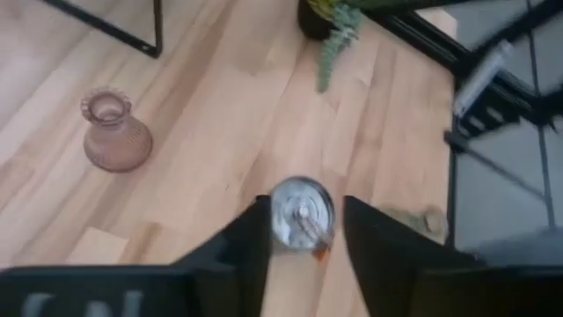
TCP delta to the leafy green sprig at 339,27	Right 7.5 cm / up 10.0 cm / forward 39.4 cm.
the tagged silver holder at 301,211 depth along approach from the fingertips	15.3 cm.
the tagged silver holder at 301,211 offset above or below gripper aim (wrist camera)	Down 8.9 cm.
